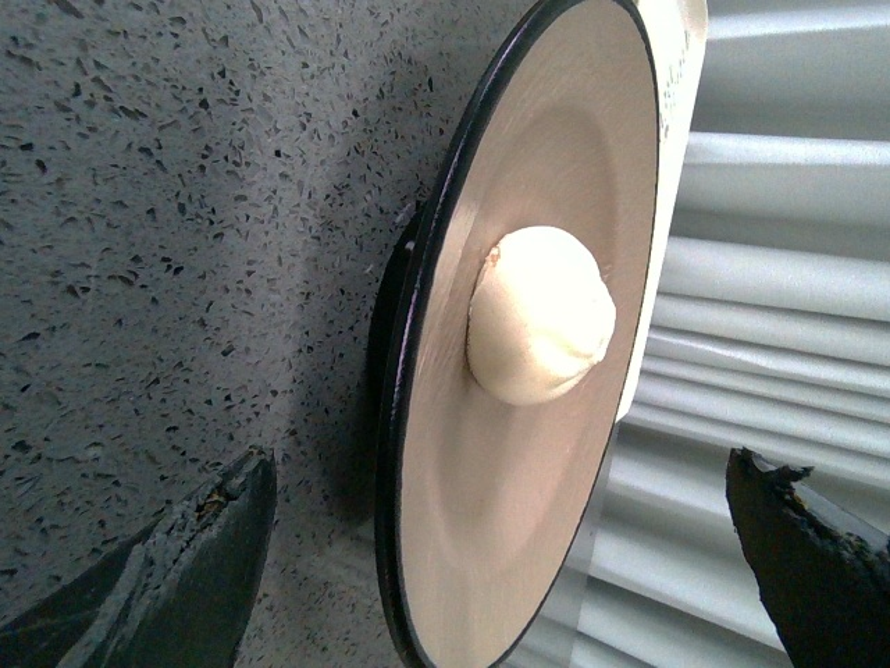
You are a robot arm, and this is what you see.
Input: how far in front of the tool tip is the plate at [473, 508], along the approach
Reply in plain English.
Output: 0.072 m in the pointing direction.
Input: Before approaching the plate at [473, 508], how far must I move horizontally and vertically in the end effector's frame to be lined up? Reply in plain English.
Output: Move the gripper 0.002 m to the right and 0.088 m down.
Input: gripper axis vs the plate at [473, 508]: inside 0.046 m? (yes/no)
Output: No.
